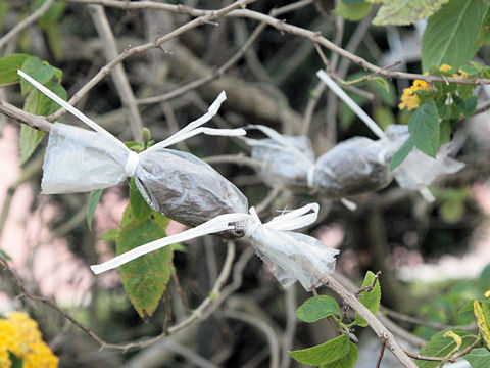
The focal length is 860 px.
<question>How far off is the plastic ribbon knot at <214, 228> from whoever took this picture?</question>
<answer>Around 16.1 inches</answer>
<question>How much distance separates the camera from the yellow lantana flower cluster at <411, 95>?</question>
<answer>Around 20.1 inches</answer>
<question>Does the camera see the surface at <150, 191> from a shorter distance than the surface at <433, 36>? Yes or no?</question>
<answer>Yes</answer>
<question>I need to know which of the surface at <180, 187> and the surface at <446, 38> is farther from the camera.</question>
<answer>The surface at <446, 38></answer>
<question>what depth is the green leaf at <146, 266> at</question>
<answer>Around 18.9 inches</answer>
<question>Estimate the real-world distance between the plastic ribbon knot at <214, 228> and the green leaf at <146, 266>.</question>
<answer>Around 3.4 inches</answer>
